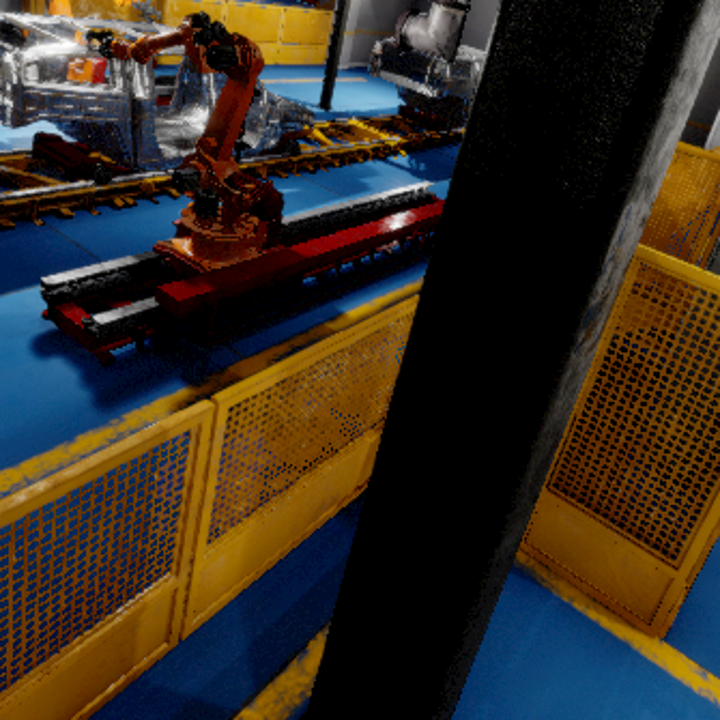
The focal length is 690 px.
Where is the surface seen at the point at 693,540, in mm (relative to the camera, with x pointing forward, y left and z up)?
(4117, -1916, -996)

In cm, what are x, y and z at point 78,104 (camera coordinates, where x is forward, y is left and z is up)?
(676, 286, 262)

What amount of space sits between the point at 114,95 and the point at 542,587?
6119 mm

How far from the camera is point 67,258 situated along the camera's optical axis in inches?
267

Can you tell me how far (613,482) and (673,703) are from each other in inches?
46.2

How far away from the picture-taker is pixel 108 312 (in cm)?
547

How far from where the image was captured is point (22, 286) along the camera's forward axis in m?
6.23

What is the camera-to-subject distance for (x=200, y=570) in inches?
145

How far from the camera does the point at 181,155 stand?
8.14m

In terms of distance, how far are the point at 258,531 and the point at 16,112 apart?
4.87 m

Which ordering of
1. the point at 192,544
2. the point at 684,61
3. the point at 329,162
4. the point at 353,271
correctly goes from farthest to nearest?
the point at 329,162
the point at 353,271
the point at 192,544
the point at 684,61

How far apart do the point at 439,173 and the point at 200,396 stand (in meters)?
7.78

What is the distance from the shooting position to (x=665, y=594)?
4353 millimetres

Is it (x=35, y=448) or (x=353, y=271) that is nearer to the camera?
(x=35, y=448)

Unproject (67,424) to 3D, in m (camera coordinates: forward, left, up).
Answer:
(4.97, 1.99, -0.39)

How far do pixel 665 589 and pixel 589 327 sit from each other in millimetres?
3136

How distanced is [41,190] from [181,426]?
5.57 metres

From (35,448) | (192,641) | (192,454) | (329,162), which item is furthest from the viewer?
(329,162)

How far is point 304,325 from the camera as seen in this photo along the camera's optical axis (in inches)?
262

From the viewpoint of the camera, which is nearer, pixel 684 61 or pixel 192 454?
pixel 684 61

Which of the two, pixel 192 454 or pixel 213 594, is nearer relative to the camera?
pixel 192 454

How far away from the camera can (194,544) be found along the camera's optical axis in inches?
139

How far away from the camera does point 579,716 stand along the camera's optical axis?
13.1 feet
